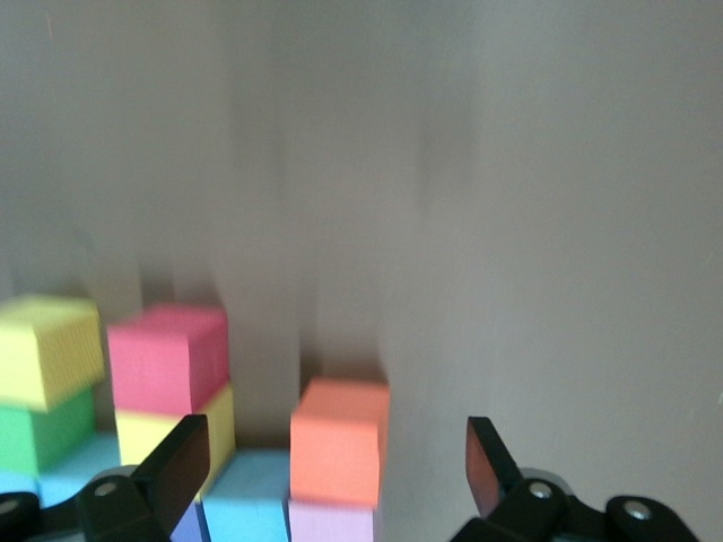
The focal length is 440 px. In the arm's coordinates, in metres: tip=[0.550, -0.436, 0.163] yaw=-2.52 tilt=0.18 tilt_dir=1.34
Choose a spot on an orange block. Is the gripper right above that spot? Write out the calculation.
Orange block: pixel (340, 420)
Where the gripper would land: (381, 313)
Error right in the image ≈ -0.019 m
Error up in the image ≈ -0.049 m
Image right, in the arm's axes = (cos(yaw), sin(yaw)) = (cos(-2.52), sin(-2.52)) = (-0.813, -0.582)
Image up, in the arm's axes = (-sin(yaw), cos(yaw)) = (0.582, -0.813)
Move = error right × image right + error up × image up = -0.019 × (-0.813, -0.582) + (-0.049) × (0.582, -0.813) = (-0.013, 0.051) m
New position = tip + move = (0.550, -0.436) + (-0.013, 0.051) = (0.537, -0.385) m
Distance to move = √((-0.013)² + 0.051²) = 0.053 m
Lined up (within 0.02 m)? 0.053 ≥ 0.02, so no
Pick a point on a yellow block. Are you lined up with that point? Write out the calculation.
Yellow block: pixel (51, 352)
Where the gripper would land: (381, 313)
Error right in the image ≈ -0.240 m
Error up in the image ≈ -0.022 m
Image right, in the arm's axes = (cos(yaw), sin(yaw)) = (cos(-2.52), sin(-2.52)) = (-0.813, -0.582)
Image up, in the arm's axes = (-sin(yaw), cos(yaw)) = (0.582, -0.813)
Move = error right × image right + error up × image up = -0.240 × (-0.813, -0.582) + (-0.022) × (0.582, -0.813) = (0.182, 0.158) m
New position = tip + move = (0.550, -0.436) + (0.182, 0.158) = (0.732, -0.278) m
Distance to move = √(0.182² + 0.158²) = 0.241 m
Lined up (within 0.02 m)? 0.241 ≥ 0.02, so no
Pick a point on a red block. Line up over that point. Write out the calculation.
Red block: pixel (170, 352)
Where the gripper would land: (381, 313)
Error right in the image ≈ -0.136 m
Error up in the image ≈ -0.012 m
Image right, in the arm's axes = (cos(yaw), sin(yaw)) = (cos(-2.52), sin(-2.52)) = (-0.813, -0.582)
Image up, in the arm's axes = (-sin(yaw), cos(yaw)) = (0.582, -0.813)
Move = error right × image right + error up × image up = -0.136 × (-0.813, -0.582) + (-0.012) × (0.582, -0.813) = (0.104, 0.089) m
New position = tip + move = (0.550, -0.436) + (0.104, 0.089) = (0.654, -0.347) m
Distance to move = √(0.104² + 0.089²) = 0.137 m
Lined up before the move (within 0.02 m)? 0.137 ≥ 0.02, so no
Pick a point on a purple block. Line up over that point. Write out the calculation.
Purple block: pixel (314, 522)
Where the gripper would land: (381, 313)
Error right in the image ≈ -0.038 m
Error up in the image ≈ -0.119 m
Image right, in the arm's axes = (cos(yaw), sin(yaw)) = (cos(-2.52), sin(-2.52)) = (-0.813, -0.582)
Image up, in the arm's axes = (-sin(yaw), cos(yaw)) = (0.582, -0.813)
Move = error right × image right + error up × image up = -0.038 × (-0.813, -0.582) + (-0.119) × (0.582, -0.813) = (-0.038, 0.119) m
New position = tip + move = (0.550, -0.436) + (-0.038, 0.119) = (0.512, -0.317) m
Distance to move = √((-0.038)² + 0.119²) = 0.125 m
Lined up before the move (within 0.02 m)? 0.125 ≥ 0.02, so no
